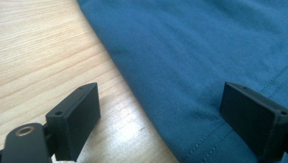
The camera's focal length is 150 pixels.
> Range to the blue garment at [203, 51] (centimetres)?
12.0
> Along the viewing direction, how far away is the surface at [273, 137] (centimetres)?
6.2
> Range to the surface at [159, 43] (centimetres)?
12.0
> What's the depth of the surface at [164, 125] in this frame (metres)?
0.085
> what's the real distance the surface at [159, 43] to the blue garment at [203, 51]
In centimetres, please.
3.7
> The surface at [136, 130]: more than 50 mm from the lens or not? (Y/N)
Y
